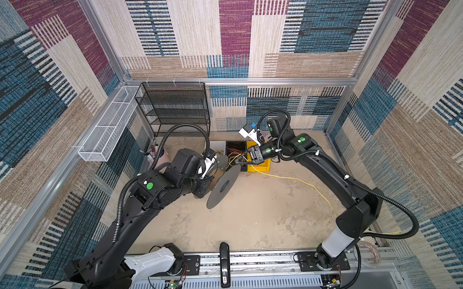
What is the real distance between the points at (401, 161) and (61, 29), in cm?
133.2
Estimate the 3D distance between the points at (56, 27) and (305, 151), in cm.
88.3
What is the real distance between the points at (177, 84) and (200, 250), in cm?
80.1
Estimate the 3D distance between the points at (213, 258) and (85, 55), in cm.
97.1
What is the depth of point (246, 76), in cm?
98.3
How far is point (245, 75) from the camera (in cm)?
97.5
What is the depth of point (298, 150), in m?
0.540
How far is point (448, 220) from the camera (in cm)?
57.4
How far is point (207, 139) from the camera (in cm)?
50.8
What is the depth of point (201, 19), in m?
0.761
